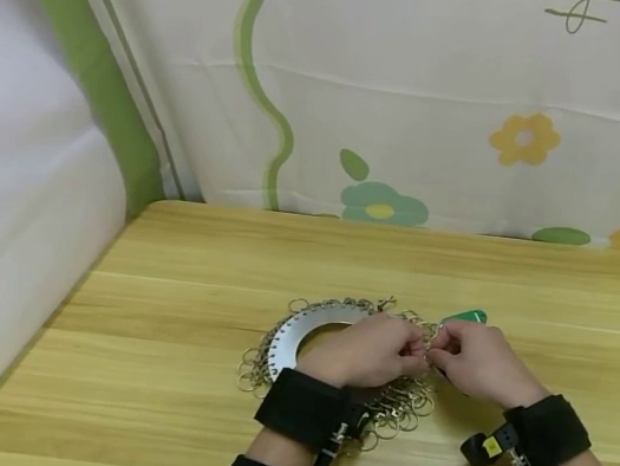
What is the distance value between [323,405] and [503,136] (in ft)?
1.221

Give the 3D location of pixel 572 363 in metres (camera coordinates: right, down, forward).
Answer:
(0.289, 0.164, 0.565)

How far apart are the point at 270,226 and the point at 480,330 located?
36.7 cm

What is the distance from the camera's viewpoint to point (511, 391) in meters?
0.428

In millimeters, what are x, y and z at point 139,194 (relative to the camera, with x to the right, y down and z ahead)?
(-213, -56, 791)

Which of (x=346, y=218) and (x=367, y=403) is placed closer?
(x=367, y=403)

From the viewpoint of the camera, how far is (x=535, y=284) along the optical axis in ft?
2.124

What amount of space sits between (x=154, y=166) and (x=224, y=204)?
0.100 meters

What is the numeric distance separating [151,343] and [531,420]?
416 mm

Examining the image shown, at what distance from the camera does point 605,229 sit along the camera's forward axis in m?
0.648

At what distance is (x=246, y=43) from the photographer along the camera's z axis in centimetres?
60.0

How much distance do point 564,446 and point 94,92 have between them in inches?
23.28

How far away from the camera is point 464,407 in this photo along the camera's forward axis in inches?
21.13

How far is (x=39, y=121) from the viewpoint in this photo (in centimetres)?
57.2

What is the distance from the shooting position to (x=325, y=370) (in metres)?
0.454

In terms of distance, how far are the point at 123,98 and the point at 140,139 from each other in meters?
0.068

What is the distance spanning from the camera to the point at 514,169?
623 millimetres

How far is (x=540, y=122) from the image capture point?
1.845 ft

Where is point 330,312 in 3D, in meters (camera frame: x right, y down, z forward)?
(0.024, 0.099, 0.627)
